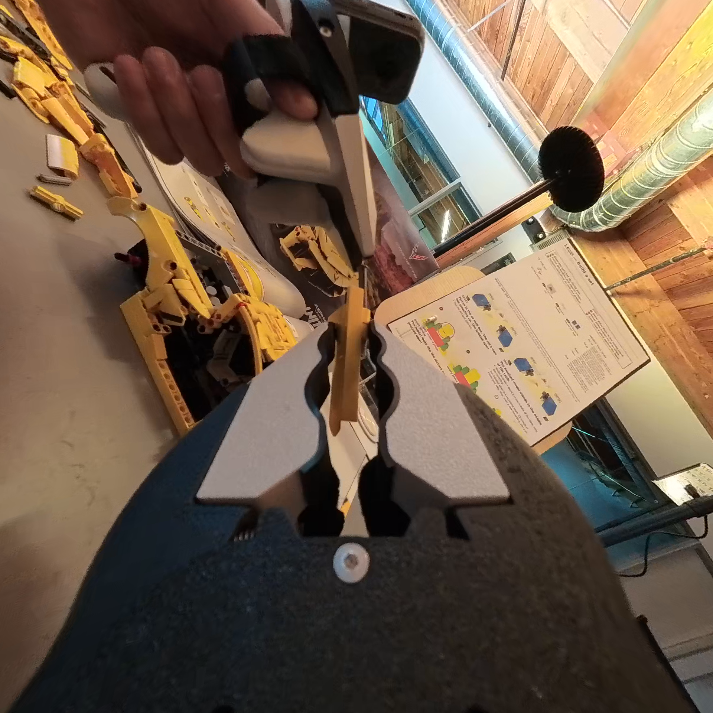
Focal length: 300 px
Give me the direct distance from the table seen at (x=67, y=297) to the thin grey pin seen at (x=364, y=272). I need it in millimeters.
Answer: It's about 170 mm.
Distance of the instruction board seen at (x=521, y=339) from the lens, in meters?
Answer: About 0.53 m.
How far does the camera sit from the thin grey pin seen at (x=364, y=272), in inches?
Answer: I'd say 6 in.
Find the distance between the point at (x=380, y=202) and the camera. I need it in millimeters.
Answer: Looks like 519 mm.
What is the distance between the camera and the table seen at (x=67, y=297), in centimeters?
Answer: Roughly 17 cm.
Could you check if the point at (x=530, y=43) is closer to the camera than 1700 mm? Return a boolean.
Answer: false
